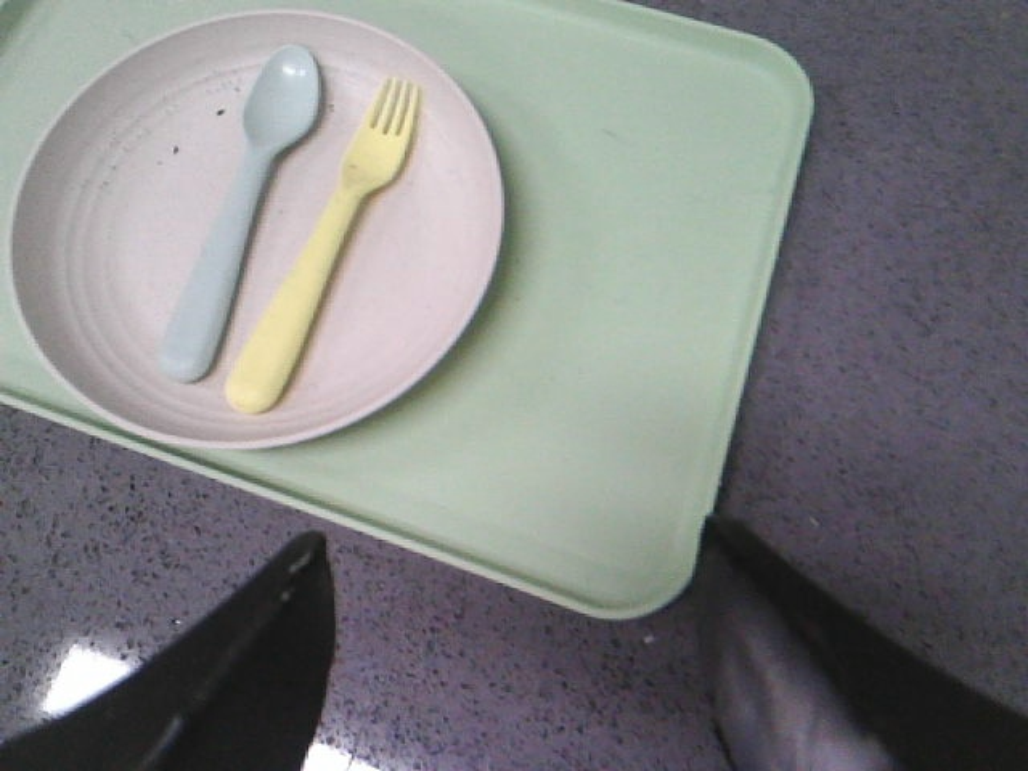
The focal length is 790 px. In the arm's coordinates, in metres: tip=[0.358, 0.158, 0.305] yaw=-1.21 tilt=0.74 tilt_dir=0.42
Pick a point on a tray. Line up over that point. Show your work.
Tray: at (551, 465)
Where the gripper would land: (558, 646)
Error right in the picture ≈ 0.000 m
Error up in the picture ≈ 0.066 m
Picture right, in the arm's axes = (cos(yaw), sin(yaw)) = (cos(-1.21), sin(-1.21)) = (0.353, -0.936)
Picture up, in the arm's axes = (-sin(yaw), cos(yaw)) = (0.936, 0.353)
Move = error right · picture right + error up · picture up = 0.000 · (0.353, -0.936) + 0.066 · (0.936, 0.353) = (0.062, 0.023) m
New position = tip + move = (0.358, 0.158) + (0.062, 0.023) = (0.420, 0.181) m
Distance to move = √(0.062² + 0.023²) = 0.066 m
Already lined up (within 0.02 m)? 0.066 ≥ 0.02, so no
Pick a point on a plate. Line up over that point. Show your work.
Plate: at (126, 180)
Where the gripper would land: (558, 646)
Error right in the picture ≈ -0.179 m
Error up in the picture ≈ 0.195 m
Picture right, in the arm's axes = (cos(yaw), sin(yaw)) = (cos(-1.21), sin(-1.21)) = (0.353, -0.936)
Picture up, in the arm's axes = (-sin(yaw), cos(yaw)) = (0.936, 0.353)
Move = error right · picture right + error up · picture up = -0.179 · (0.353, -0.936) + 0.195 · (0.936, 0.353) = (0.119, 0.236) m
New position = tip + move = (0.358, 0.158) + (0.119, 0.236) = (0.477, 0.394) m
Distance to move = √(0.119² + 0.236²) = 0.264 m
Already lined up (within 0.02 m)? 0.264 ≥ 0.02, so no
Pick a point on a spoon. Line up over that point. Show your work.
Spoon: at (283, 103)
Where the gripper would land: (558, 646)
Error right in the picture ≈ -0.111 m
Error up in the picture ≈ 0.228 m
Picture right, in the arm's axes = (cos(yaw), sin(yaw)) = (cos(-1.21), sin(-1.21)) = (0.353, -0.936)
Picture up, in the arm's axes = (-sin(yaw), cos(yaw)) = (0.936, 0.353)
Move = error right · picture right + error up · picture up = -0.111 · (0.353, -0.936) + 0.228 · (0.936, 0.353) = (0.174, 0.184) m
New position = tip + move = (0.358, 0.158) + (0.174, 0.184) = (0.532, 0.342) m
Distance to move = √(0.174² + 0.184²) = 0.253 m
Already lined up (within 0.02 m)? 0.253 ≥ 0.02, so no
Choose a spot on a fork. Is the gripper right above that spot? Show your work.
Fork: at (376, 153)
Where the gripper would land: (558, 646)
Error right in the picture ≈ -0.071 m
Error up in the picture ≈ 0.204 m
Picture right, in the arm's axes = (cos(yaw), sin(yaw)) = (cos(-1.21), sin(-1.21)) = (0.353, -0.936)
Picture up, in the arm's axes = (-sin(yaw), cos(yaw)) = (0.936, 0.353)
Move = error right · picture right + error up · picture up = -0.071 · (0.353, -0.936) + 0.204 · (0.936, 0.353) = (0.166, 0.138) m
New position = tip + move = (0.358, 0.158) + (0.166, 0.138) = (0.524, 0.296) m
Distance to move = √(0.166² + 0.138²) = 0.216 m
Lined up (within 0.02 m)? 0.216 ≥ 0.02, so no
